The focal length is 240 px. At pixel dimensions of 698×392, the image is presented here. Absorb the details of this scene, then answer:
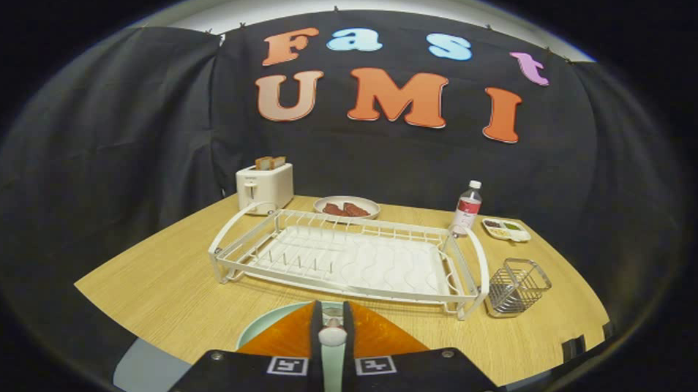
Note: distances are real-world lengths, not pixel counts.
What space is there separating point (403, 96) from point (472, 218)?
0.529 m

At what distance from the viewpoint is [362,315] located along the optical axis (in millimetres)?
113

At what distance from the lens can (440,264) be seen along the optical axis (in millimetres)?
455

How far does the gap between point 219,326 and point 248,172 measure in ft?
1.657

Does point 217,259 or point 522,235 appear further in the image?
point 522,235

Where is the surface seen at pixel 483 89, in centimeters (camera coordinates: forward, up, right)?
(69.9, 46.3, 50.0)

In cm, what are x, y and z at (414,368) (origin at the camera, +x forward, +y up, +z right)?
(5.7, -6.4, 2.4)

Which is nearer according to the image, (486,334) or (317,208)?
(486,334)

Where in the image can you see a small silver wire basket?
(516, 286)

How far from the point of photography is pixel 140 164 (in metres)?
0.719

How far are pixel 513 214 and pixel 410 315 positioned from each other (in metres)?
0.746

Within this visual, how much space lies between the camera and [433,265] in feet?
1.479

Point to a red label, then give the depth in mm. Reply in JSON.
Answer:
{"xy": [466, 208], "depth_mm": 567}

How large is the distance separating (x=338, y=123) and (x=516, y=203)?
77.2cm

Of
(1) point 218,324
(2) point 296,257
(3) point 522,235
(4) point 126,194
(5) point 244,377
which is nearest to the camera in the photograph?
(5) point 244,377

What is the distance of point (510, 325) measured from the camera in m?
0.266

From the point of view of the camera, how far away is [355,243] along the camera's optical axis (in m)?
0.538

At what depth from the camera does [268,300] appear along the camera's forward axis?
32.5 centimetres

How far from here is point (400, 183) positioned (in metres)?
0.876

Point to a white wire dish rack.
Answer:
[349,257]
